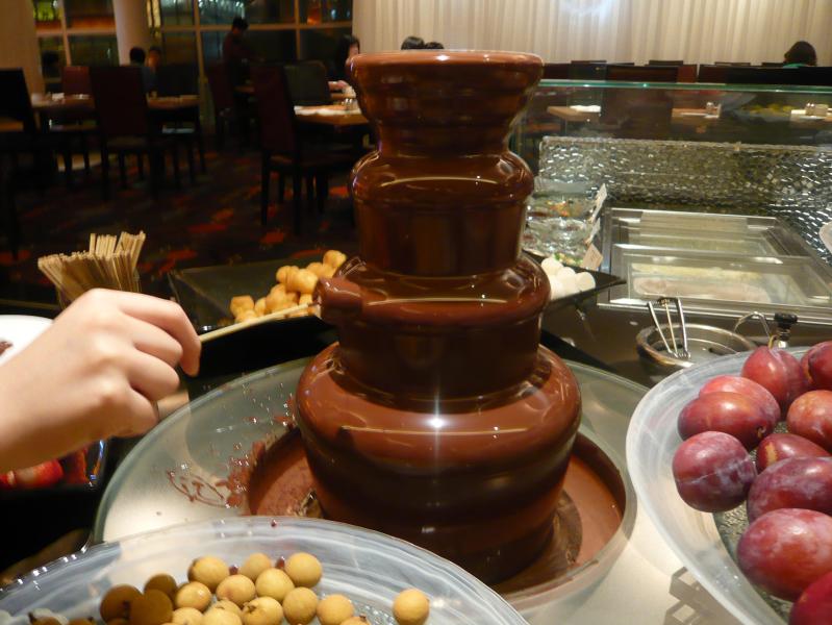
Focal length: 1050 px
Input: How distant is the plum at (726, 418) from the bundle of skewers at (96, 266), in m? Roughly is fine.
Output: The distance is about 0.65 m.
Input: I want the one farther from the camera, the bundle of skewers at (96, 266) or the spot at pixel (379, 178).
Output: The bundle of skewers at (96, 266) is farther.
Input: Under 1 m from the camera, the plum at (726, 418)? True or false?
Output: True.
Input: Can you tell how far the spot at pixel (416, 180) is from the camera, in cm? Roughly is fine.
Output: About 68 cm from the camera.
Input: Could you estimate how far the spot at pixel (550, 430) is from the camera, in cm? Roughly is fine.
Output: Looks like 71 cm.
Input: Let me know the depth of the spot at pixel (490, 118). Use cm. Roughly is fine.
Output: Roughly 68 cm.
